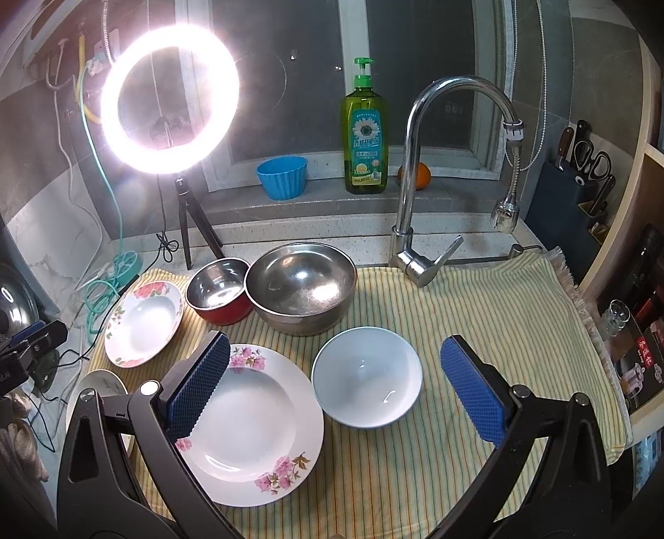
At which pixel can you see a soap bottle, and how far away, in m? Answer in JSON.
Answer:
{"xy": [364, 137], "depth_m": 0.432}

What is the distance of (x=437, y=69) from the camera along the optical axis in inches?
17.49

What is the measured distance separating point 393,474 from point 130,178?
0.740 metres

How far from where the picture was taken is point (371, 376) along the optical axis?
0.841 ft

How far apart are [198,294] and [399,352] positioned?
296 mm

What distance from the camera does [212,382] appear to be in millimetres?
87

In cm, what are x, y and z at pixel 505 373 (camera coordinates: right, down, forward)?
(22.4, 14.5, 25.6)

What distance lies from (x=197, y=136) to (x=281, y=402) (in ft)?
1.310

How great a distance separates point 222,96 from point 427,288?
0.432 m

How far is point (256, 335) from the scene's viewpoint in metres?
0.333

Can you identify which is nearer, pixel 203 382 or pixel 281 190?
pixel 203 382

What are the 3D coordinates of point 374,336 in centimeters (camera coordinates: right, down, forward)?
(4.4, 7.8, 26.3)

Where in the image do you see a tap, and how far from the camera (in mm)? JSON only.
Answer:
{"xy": [415, 257], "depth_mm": 380}

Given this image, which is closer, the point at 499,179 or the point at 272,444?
the point at 272,444

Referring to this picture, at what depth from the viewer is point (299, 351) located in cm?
31.2

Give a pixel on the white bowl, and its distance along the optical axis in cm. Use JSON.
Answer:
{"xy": [367, 387], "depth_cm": 25.0}

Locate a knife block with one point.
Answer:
(569, 195)

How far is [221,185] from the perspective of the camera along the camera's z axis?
59.6cm

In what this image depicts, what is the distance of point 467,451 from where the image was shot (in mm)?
196

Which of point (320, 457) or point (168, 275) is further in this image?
point (168, 275)

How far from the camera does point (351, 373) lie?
257 mm
